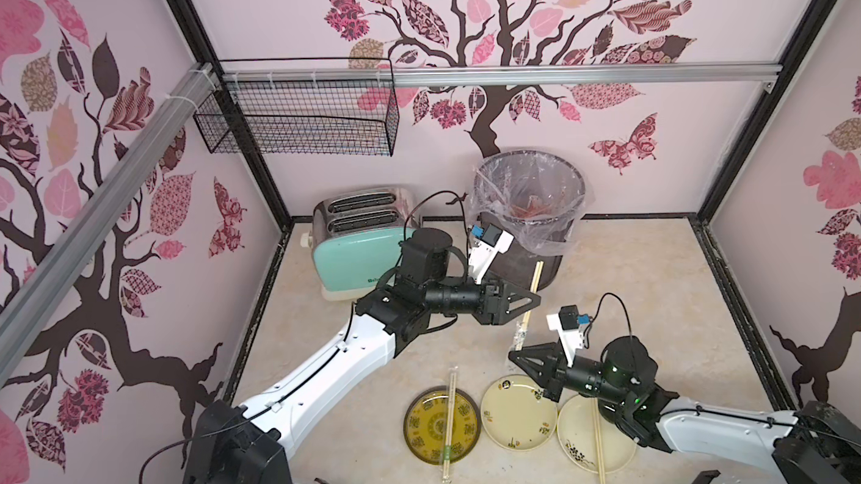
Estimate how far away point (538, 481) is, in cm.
81.1
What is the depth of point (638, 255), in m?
1.162
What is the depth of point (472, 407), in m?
0.885
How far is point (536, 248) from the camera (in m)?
0.914
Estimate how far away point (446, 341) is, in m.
0.995
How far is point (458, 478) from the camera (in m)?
0.813
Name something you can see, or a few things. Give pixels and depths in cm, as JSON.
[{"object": "dark green yellow plate", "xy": [426, 416], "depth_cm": 88.3}, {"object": "clear plastic bin liner", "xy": [538, 196], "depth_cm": 107.0}, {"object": "wrapped chopsticks on green plate", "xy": [452, 398], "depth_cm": 88.3}]
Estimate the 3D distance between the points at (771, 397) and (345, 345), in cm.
90.0
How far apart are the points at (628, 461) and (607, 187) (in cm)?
68.1
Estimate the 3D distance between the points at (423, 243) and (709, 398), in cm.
71.0
